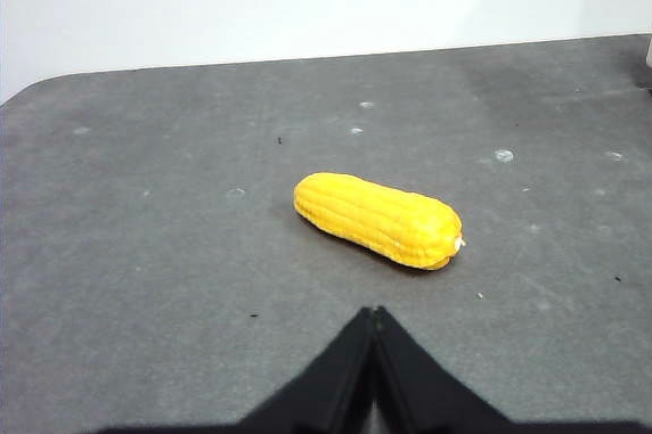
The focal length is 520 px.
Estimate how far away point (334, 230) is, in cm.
34.6
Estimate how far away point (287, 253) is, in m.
0.35
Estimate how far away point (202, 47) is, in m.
0.71
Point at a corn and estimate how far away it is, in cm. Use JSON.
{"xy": [380, 219], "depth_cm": 31.9}
